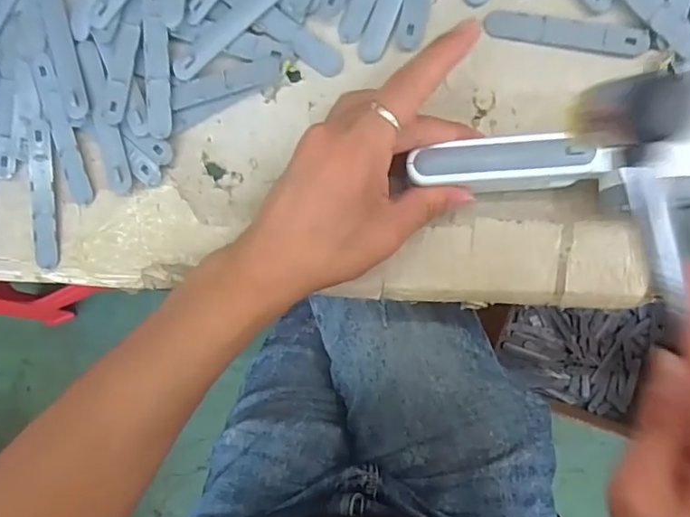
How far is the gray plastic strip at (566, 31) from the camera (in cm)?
31.8
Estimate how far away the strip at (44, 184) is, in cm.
34.0
